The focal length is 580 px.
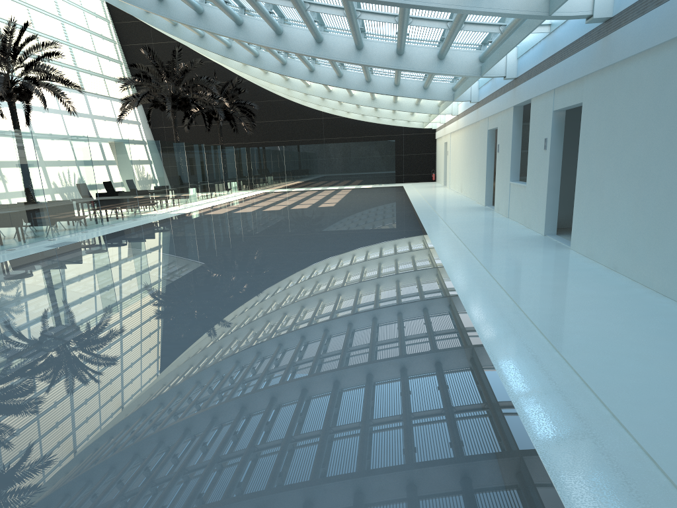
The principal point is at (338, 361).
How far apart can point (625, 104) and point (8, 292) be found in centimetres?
897

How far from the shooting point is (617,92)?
7.57 m

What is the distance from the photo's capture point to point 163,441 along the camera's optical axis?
3.63 metres

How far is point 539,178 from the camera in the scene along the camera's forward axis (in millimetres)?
11584

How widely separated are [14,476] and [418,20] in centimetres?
1064

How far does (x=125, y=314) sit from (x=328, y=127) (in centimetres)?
3371

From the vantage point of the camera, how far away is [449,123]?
94.2ft

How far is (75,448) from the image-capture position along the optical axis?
3597mm

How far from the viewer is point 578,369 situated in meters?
4.36

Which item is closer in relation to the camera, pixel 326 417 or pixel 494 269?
pixel 326 417

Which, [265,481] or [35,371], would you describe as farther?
[35,371]

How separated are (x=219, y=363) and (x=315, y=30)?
33.3ft

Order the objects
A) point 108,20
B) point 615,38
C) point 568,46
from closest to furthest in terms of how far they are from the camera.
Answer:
point 615,38 → point 568,46 → point 108,20

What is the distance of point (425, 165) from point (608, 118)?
31139 mm

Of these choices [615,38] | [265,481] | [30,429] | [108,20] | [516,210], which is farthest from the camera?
[108,20]

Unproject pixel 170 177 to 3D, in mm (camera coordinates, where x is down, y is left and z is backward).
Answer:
(-7464, 6812, -23430)

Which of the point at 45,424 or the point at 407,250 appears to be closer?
the point at 45,424

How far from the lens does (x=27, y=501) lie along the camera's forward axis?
304 centimetres

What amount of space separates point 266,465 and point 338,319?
3178mm

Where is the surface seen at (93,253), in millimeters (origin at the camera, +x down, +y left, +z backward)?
(-2294, 5222, -12288)

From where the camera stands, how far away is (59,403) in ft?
14.2

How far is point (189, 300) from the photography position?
7476mm

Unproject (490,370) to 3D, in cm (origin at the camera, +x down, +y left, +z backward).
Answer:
(7, -120, -455)
